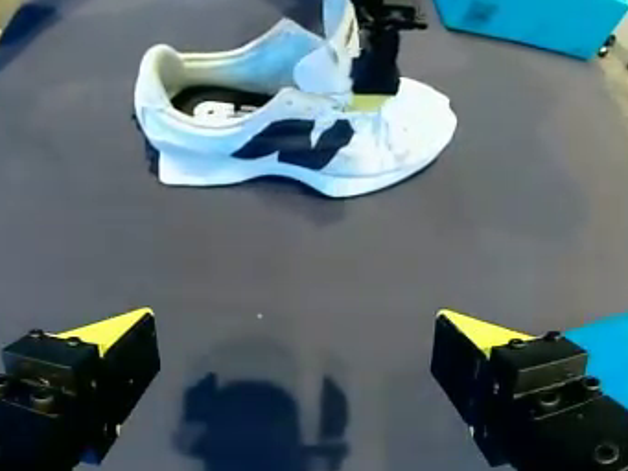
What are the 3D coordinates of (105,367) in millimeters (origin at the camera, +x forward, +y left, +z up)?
(86, 52, -36)

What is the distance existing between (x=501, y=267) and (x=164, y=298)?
0.312 meters

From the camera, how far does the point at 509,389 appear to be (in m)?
0.073

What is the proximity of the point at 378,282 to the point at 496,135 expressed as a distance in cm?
22.9

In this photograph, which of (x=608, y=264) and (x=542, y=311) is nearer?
(x=542, y=311)

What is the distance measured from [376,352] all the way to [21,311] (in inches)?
12.54

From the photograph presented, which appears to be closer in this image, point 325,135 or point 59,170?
point 325,135

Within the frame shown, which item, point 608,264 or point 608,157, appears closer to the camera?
point 608,264

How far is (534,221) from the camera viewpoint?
0.375m

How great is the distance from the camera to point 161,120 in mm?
264

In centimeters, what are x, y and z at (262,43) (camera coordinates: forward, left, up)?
(27.9, 4.1, 15.2)

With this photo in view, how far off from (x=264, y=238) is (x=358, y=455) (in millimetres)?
205

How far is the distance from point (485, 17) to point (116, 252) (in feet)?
1.725

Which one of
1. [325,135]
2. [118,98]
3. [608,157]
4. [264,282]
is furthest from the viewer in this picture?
[608,157]

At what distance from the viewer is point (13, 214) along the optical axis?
30.2 cm

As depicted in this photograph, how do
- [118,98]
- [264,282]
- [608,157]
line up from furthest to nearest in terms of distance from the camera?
[608,157] → [118,98] → [264,282]

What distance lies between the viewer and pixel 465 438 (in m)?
0.297

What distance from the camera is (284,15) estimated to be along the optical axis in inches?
16.67

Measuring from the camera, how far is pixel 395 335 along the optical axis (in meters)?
0.321

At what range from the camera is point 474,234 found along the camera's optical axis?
36.0cm

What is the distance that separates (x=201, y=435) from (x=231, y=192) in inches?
8.41

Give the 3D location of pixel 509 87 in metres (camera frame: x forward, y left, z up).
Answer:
(0.435, -0.259, 0.184)

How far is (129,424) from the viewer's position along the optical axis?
0.267m
